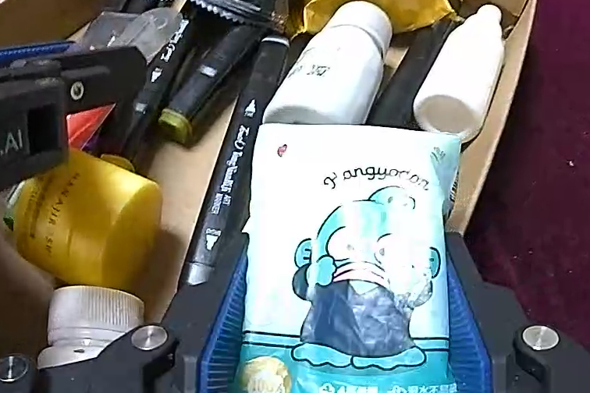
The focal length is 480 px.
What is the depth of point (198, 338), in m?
0.077
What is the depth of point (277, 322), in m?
0.094
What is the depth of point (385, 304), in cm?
9.4
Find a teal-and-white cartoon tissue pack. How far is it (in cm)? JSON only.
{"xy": [346, 305], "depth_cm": 9.5}
